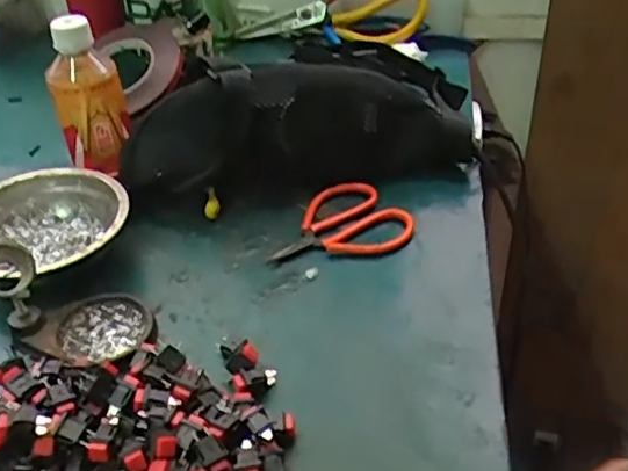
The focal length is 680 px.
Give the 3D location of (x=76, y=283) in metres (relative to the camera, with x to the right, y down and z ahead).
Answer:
(-0.167, 0.034, 0.475)

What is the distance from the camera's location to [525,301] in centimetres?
98.7

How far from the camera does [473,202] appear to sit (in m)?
0.54

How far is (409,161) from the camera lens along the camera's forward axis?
22.23 inches

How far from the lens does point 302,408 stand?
1.310ft

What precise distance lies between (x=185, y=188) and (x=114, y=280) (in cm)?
9.6

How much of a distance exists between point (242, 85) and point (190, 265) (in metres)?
0.14

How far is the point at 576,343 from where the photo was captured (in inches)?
41.16

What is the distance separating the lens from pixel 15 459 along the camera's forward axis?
342mm

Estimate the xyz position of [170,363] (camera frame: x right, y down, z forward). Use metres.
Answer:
(-0.085, 0.076, 0.401)

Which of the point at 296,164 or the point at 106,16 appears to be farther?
the point at 106,16

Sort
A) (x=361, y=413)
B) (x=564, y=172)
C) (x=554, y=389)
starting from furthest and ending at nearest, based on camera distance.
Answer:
(x=554, y=389), (x=564, y=172), (x=361, y=413)

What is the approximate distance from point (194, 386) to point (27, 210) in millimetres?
236

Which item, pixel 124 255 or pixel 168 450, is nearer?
pixel 168 450

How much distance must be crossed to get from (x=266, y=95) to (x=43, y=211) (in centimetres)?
20.3

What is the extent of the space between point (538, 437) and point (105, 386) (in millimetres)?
840

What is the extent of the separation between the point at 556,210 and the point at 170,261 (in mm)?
697

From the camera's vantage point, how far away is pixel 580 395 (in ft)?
3.46

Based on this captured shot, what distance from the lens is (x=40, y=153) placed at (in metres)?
0.64

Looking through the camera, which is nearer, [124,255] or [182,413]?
[182,413]

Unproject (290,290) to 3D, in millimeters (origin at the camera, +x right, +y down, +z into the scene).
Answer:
(-16, 38, 472)

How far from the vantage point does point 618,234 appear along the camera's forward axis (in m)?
1.07

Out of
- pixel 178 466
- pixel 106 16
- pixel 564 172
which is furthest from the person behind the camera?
pixel 564 172
